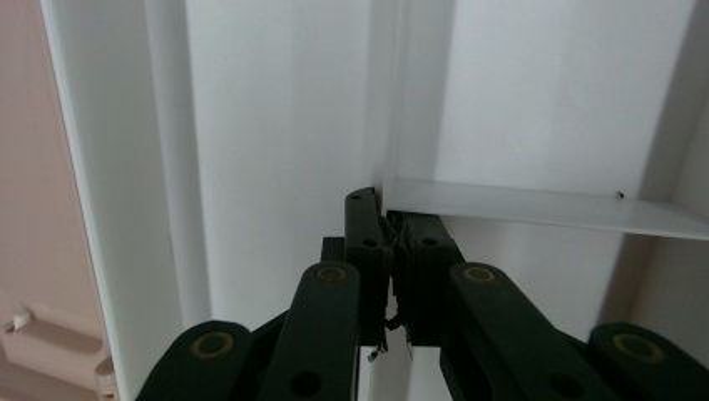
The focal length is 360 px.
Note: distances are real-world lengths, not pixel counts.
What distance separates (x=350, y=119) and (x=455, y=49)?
44 mm

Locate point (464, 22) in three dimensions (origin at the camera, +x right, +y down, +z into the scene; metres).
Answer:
(0.037, -0.061, 0.123)

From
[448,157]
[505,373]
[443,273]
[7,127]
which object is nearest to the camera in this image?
[505,373]

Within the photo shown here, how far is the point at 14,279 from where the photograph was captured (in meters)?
0.163

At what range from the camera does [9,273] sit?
16.2 cm

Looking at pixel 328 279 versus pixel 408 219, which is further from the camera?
pixel 408 219

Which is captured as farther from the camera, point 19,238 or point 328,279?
point 19,238

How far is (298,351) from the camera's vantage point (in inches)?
2.05

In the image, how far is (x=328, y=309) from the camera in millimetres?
61

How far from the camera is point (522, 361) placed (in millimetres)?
49

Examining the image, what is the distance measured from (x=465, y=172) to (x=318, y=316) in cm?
7.7

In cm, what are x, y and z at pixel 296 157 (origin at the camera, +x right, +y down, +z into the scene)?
(-2.3, -1.7, 14.6)

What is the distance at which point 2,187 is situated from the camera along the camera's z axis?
0.151m

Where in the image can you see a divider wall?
(535,204)

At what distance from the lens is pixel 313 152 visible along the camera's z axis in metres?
0.145

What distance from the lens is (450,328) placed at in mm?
70

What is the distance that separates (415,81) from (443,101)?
0.038ft

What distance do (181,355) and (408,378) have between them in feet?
0.456
